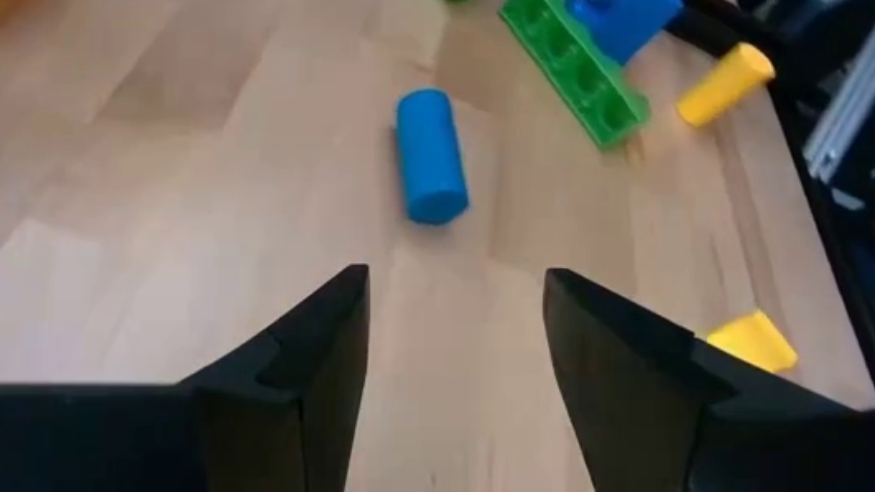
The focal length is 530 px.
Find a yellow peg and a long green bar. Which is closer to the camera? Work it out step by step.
Yellow peg: at (722, 86), depth ≈ 38.2 cm
Long green bar: at (573, 60), depth ≈ 34.6 cm
Compare the depths: 34.6 < 38.2
Answer: long green bar
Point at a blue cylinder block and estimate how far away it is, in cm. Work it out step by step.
Position in the image: (431, 155)
Opposite edges: (418, 89), (439, 224)
Size in the image = √((439 − 418)² + (224 − 89)²) = 137 px
True size ≈ 6.9 cm
Distance = focal length × true size ÷ size in the image = 530 × 6.9 ÷ 137 = 26.7 cm
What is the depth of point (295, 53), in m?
0.28
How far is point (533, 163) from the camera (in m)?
0.31
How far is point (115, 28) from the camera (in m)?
0.25
